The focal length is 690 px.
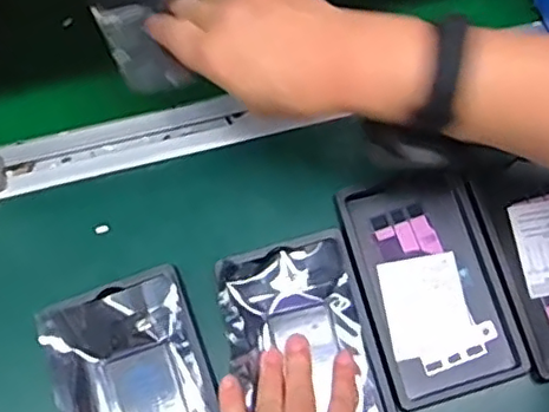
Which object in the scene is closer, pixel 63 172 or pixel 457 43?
pixel 457 43

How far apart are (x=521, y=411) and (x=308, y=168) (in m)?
0.231

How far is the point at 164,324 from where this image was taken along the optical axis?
471 mm

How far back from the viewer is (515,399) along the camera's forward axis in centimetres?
47.1

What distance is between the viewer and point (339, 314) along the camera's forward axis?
0.466 metres

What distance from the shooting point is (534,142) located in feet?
1.209

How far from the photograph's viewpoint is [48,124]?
544 millimetres

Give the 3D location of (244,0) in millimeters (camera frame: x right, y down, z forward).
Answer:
(-16, -117, 396)

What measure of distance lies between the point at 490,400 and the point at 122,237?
0.939 feet

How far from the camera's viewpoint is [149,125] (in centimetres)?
54.4

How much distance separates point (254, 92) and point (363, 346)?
0.189 m

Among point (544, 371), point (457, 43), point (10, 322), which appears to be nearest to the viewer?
point (457, 43)

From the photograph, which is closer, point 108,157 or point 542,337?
point 542,337

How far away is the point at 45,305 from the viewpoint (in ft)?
1.609

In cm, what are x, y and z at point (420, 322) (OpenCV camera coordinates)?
(10.6, 8.5, 48.8)

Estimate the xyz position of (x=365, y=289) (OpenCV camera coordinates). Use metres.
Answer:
(0.062, 0.057, 0.464)

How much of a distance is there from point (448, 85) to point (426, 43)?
25 mm

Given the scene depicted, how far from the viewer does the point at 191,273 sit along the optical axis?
498 millimetres

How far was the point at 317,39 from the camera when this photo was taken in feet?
1.228

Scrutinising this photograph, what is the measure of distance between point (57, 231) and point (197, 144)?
0.117m

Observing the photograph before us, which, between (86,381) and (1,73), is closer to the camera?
(86,381)

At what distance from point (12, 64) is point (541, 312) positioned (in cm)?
43.3

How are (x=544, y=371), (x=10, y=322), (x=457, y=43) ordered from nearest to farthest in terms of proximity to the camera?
(x=457, y=43), (x=544, y=371), (x=10, y=322)
